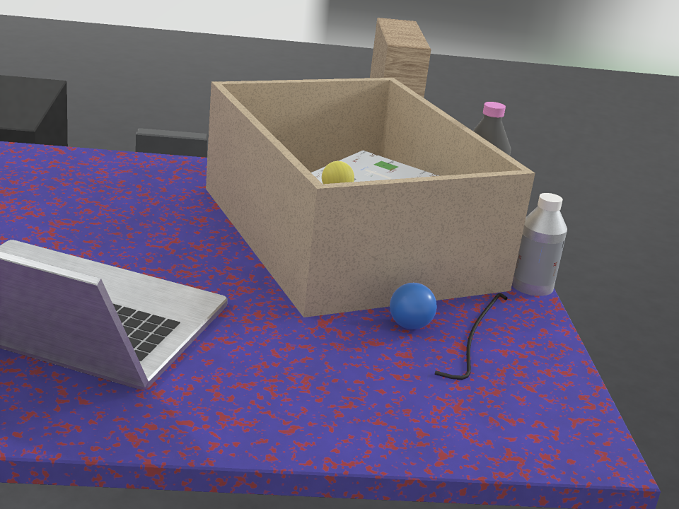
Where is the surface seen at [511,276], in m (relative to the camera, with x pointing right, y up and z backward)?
(0.229, -0.030, -1.322)

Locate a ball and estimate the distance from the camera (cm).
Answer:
(413, 306), 117.8 cm

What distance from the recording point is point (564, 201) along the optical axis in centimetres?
398.9

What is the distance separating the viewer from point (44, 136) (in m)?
3.168

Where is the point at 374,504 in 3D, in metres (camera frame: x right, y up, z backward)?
(0.078, -0.560, -2.230)

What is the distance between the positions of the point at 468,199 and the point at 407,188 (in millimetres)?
91

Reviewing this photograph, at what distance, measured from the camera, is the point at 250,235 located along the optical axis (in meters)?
1.363

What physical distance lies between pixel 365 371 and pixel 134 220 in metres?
0.462

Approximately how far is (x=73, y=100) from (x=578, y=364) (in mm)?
3672

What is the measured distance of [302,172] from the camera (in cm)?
117.5

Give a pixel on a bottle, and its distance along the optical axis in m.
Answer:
(540,247), 1.298 m

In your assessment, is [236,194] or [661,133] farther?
[661,133]

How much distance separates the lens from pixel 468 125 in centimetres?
473.4

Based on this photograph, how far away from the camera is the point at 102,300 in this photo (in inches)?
35.35

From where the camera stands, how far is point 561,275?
11.099 feet

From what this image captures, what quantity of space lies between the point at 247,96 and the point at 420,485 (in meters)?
0.721

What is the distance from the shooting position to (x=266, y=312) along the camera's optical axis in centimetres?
121.1

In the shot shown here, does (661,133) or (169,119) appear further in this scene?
(661,133)

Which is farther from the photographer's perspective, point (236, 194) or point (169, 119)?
point (169, 119)
